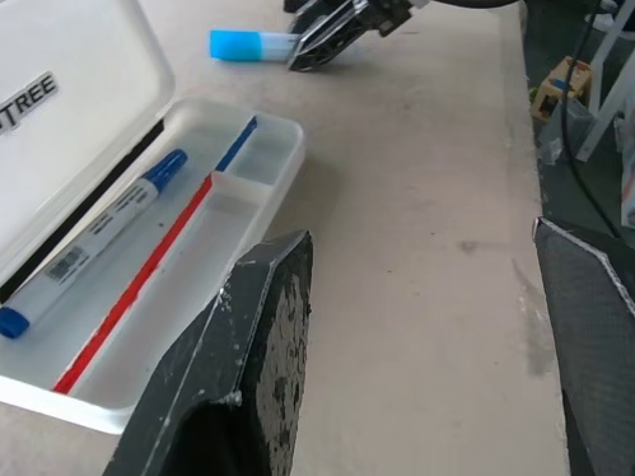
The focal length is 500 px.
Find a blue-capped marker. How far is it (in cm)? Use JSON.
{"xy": [24, 309], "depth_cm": 20.6}
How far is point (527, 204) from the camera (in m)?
0.32
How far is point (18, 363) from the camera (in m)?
0.20
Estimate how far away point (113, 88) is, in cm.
25.9
